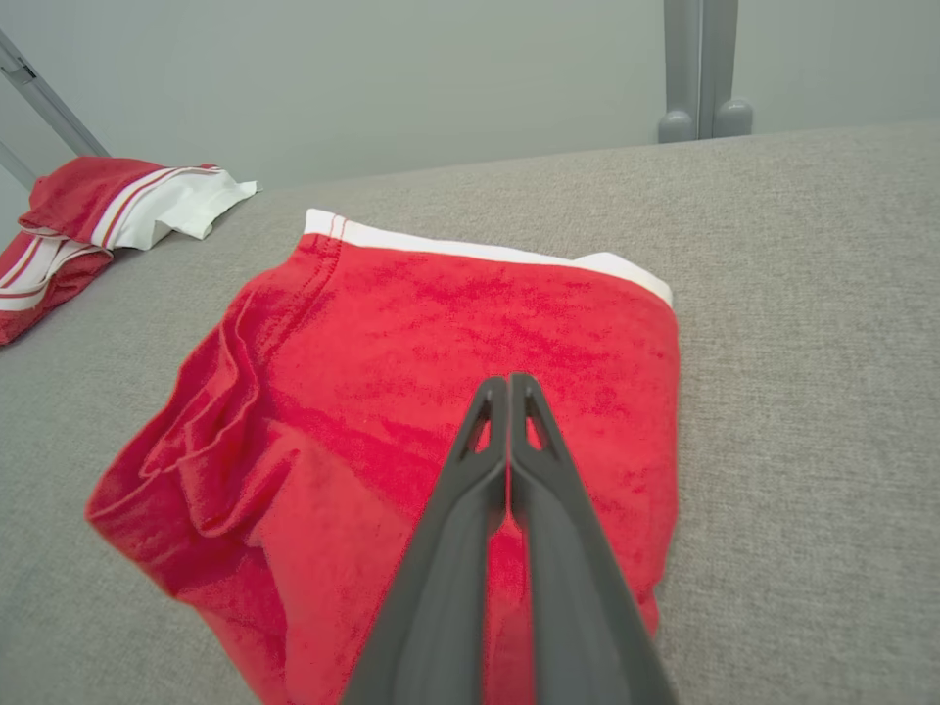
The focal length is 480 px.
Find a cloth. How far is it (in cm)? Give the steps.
Pixel: (110, 204)
Edge pixels: (60, 168), (110, 262)
Size in the image = √((110 − 60)² + (262 − 168)²) = 106 px
Real size ≈ 8.0 cm
Depth = focal length × real size ÷ size in the image = 480 × 8.0 ÷ 106 = 36.2 cm
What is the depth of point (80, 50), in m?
0.659
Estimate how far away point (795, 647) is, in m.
0.119
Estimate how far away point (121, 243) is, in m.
0.381
